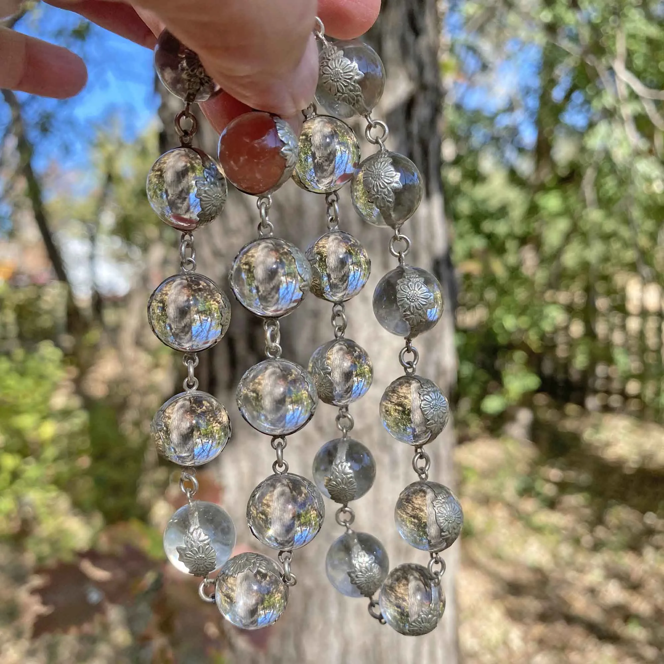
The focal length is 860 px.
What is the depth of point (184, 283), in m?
0.167
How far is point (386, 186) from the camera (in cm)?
17.5
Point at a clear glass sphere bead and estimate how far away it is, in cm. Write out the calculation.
Location: (186, 188)
Edge pixels: (165, 152), (206, 223)
Apparent span = √((206 − 165)² + (223 − 152)²) = 82 px
True span ≈ 1.6 cm
Depth = focal length × true span ÷ apparent span = 860 × 1.6 ÷ 82 = 16.8 cm
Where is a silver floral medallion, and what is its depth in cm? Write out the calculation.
Location: (340, 77)
Edge pixels: (323, 46), (360, 112)
Apparent span = √((360 − 323)² + (112 − 46)²) = 76 px
True span ≈ 1.5 cm
Depth = focal length × true span ÷ apparent span = 860 × 1.5 ÷ 76 = 17.0 cm
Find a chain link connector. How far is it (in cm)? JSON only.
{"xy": [265, 215], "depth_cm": 16.7}
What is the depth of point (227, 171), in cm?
16.3
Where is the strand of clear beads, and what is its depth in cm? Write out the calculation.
Location: (407, 321)
Edge pixels: (360, 42), (430, 628)
Apparent span = √((430 − 360)² + (628 − 42)²) = 590 px
True span ≈ 12.2 cm
Depth = focal length × true span ÷ apparent span = 860 × 12.2 ÷ 590 = 17.8 cm
